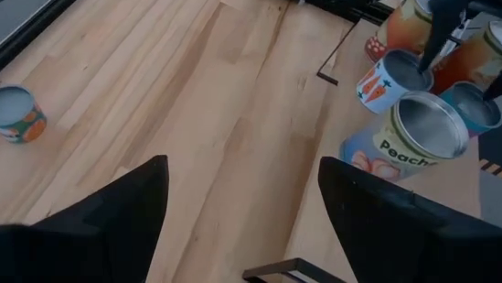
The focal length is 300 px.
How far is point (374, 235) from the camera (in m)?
0.076
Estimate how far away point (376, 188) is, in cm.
7.9
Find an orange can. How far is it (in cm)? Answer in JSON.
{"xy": [474, 63], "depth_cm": 36.6}
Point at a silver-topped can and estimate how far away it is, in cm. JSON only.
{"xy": [415, 136], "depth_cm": 26.0}
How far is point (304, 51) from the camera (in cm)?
63.5
